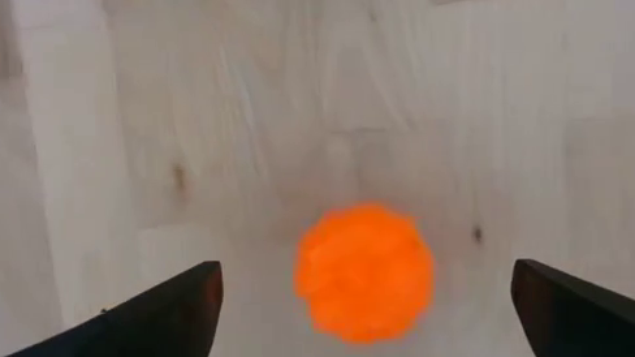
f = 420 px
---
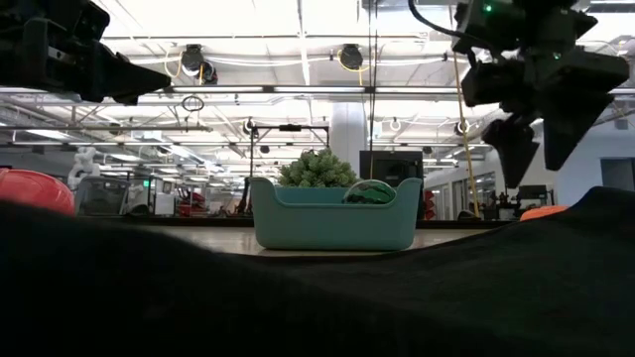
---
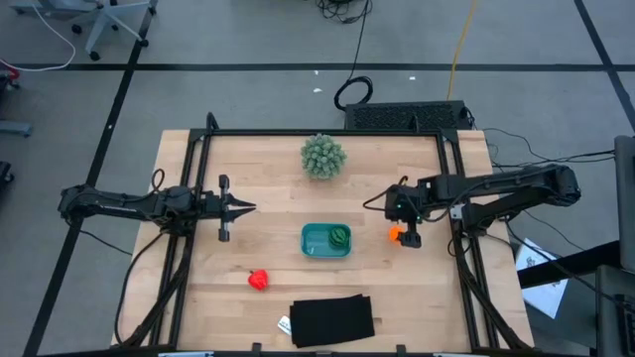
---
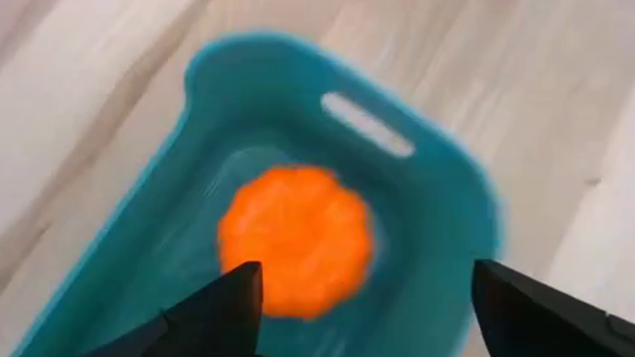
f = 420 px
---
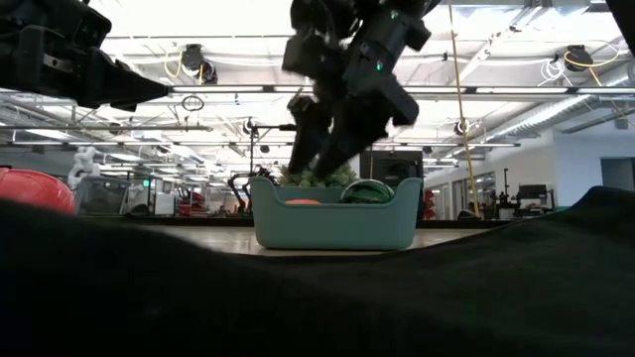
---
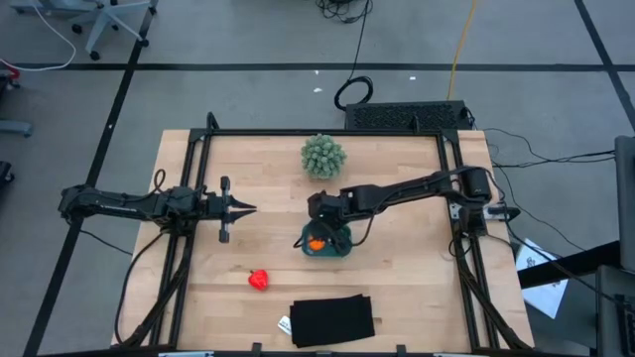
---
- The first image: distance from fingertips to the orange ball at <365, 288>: 6.6 centimeters
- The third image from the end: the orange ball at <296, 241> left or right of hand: left
